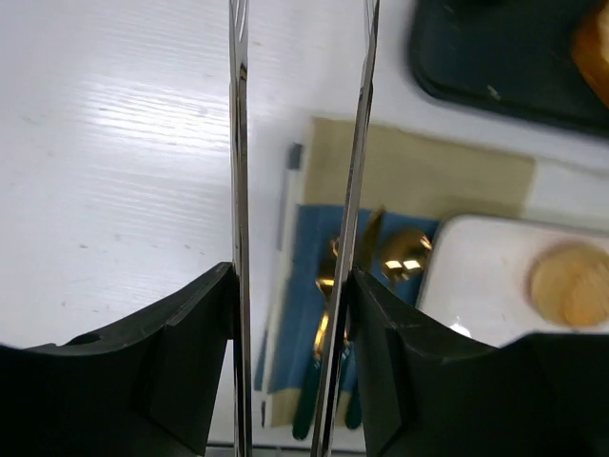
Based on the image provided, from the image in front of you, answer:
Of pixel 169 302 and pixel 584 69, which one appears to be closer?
pixel 169 302

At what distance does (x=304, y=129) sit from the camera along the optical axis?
273 millimetres

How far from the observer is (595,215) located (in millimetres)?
301

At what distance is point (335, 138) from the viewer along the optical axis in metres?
0.264

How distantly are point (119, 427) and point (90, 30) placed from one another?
268 mm

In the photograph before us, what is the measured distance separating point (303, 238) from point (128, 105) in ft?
0.506

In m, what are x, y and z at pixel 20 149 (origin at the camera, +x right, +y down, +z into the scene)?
(-0.196, -0.057, 0.255)

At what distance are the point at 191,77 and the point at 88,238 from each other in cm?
13.8

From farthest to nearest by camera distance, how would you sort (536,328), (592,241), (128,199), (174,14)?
(536,328) → (592,241) → (128,199) → (174,14)

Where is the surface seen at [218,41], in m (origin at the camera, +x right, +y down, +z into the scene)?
(-0.059, -0.130, 0.254)

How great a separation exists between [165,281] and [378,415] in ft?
0.773

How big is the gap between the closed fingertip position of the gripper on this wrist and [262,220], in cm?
13.9

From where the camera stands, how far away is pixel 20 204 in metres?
0.262

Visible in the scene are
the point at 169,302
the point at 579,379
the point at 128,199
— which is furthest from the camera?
the point at 128,199

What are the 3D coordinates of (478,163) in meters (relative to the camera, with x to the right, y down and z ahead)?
(0.132, -0.052, 0.282)

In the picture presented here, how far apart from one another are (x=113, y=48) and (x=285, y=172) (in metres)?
0.142

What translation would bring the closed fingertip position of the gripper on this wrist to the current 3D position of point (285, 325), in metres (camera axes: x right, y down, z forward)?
(-0.009, 0.058, 0.151)

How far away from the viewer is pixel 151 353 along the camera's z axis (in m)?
0.072

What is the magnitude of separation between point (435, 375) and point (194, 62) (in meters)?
0.263

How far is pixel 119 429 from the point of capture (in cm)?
6.5

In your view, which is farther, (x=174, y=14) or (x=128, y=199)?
(x=128, y=199)

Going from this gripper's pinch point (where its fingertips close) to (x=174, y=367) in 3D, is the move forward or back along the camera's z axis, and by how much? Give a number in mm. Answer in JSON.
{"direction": "back", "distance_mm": 65}

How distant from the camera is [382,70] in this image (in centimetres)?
26.9

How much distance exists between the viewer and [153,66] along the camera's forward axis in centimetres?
25.3

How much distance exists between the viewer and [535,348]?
0.110 feet

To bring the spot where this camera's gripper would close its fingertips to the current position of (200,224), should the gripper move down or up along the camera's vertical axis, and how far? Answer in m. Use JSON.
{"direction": "up", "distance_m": 0.022}
